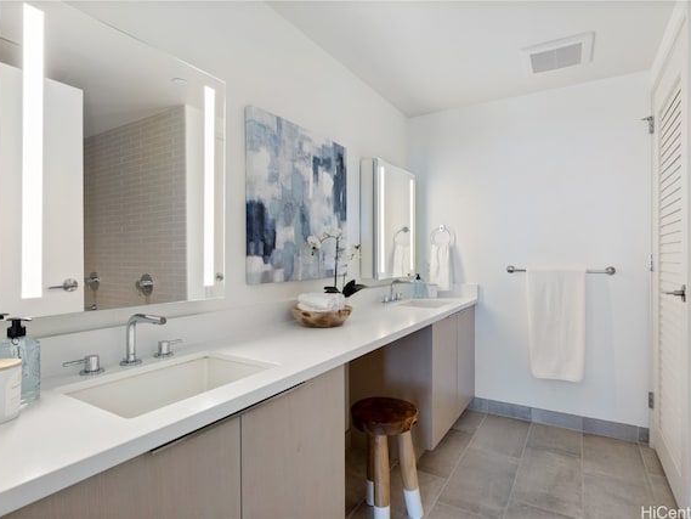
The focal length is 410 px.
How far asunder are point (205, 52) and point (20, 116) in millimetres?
741

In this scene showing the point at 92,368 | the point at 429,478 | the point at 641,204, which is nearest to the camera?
the point at 92,368

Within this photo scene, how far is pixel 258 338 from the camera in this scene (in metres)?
1.64

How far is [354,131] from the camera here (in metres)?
2.55

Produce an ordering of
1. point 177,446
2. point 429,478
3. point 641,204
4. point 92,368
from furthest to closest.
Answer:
point 641,204 > point 429,478 > point 92,368 > point 177,446

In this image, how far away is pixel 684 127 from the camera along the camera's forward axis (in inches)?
63.9

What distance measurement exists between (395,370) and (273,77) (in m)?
1.61

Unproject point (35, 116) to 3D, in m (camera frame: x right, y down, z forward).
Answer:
(-0.83, -0.38, 1.11)

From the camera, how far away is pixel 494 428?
2.68 metres

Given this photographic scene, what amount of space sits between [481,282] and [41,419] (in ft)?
8.77

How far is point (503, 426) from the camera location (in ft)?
8.91

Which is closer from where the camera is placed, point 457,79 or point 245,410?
point 245,410

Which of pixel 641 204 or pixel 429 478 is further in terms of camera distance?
pixel 641 204

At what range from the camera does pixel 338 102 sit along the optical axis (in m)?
2.39

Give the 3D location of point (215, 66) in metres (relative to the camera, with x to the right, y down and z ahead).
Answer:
(-0.52, -0.77, 1.63)

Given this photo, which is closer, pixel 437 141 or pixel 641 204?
pixel 641 204

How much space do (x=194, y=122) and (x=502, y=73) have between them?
1932mm

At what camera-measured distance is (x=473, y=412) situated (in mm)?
2948

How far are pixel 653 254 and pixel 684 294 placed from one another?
768mm

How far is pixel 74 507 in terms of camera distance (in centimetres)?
71

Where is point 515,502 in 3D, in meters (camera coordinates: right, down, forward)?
(0.79, 1.13, 1.88)

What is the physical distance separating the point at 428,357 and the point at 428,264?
3.93 ft

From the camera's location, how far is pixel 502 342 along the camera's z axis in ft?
9.51
